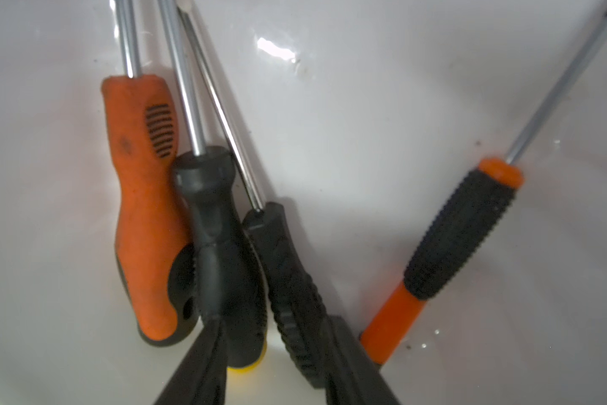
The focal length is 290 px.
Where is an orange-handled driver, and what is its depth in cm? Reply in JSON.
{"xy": [154, 248], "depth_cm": 9.9}
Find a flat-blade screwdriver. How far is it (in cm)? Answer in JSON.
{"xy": [478, 202], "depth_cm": 8.3}
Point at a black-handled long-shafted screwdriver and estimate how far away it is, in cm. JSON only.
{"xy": [298, 307], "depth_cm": 10.4}
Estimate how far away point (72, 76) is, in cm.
8.9
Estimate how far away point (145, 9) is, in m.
0.089
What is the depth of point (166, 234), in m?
0.100
